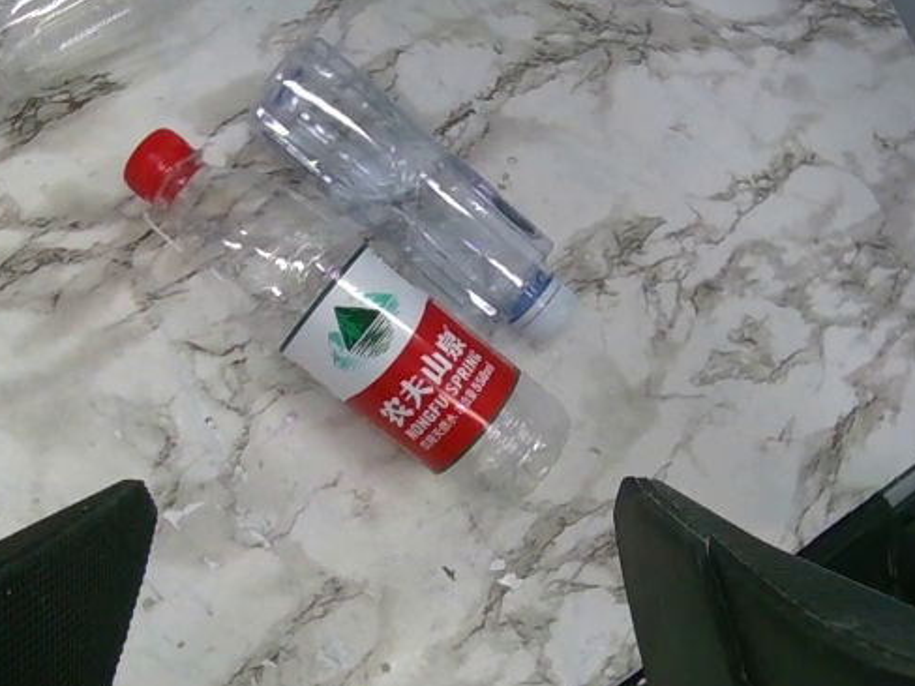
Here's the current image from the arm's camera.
In real life, the one that is shorter in length out of the red cap seen at (164,164) and the bottle seen at (377,342) is the red cap.
Sliding the bottle seen at (377,342) over to the red cap seen at (164,164) would move it in the image in this vertical direction: up.
The photo shows the bottle seen at (377,342), relative to the red cap seen at (164,164), on the right.
